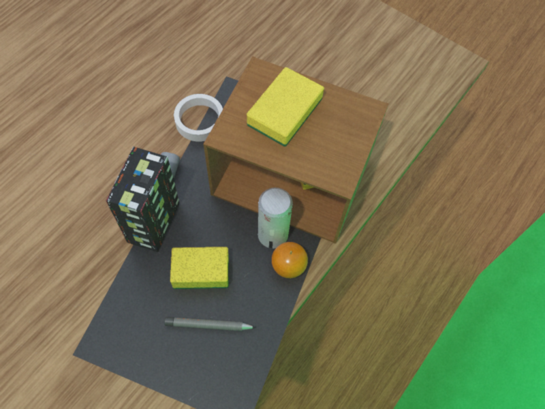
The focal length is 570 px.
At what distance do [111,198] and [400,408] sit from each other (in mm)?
1079

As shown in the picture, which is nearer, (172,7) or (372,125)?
(372,125)

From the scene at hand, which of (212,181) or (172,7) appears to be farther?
(172,7)

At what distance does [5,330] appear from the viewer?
0.920 metres

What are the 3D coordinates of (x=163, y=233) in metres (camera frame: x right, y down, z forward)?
(-0.188, 0.050, 0.987)

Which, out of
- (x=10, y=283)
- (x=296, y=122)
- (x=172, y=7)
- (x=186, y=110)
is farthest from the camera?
(x=172, y=7)

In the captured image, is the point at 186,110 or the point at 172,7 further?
the point at 172,7

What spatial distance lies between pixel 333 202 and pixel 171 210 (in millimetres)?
290

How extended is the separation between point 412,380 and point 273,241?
96.3 centimetres

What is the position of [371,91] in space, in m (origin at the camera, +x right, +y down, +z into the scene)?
(0.201, -0.230, 1.157)

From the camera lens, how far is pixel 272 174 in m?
1.057

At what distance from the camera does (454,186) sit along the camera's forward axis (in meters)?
2.018

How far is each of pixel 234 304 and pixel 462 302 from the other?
108.2 centimetres

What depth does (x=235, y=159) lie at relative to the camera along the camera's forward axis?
1068 mm

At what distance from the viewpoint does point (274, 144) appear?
2.918ft

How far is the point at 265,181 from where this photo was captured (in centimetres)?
105.0

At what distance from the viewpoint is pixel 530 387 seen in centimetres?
68.8

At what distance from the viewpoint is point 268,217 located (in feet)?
2.896

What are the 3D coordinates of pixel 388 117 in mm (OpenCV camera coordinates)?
(230, -172, 1129)

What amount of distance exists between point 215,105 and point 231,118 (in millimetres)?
208

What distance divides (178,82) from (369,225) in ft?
3.271

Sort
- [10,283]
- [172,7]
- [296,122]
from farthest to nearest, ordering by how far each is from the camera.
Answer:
[172,7], [10,283], [296,122]

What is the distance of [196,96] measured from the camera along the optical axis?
1.108 metres
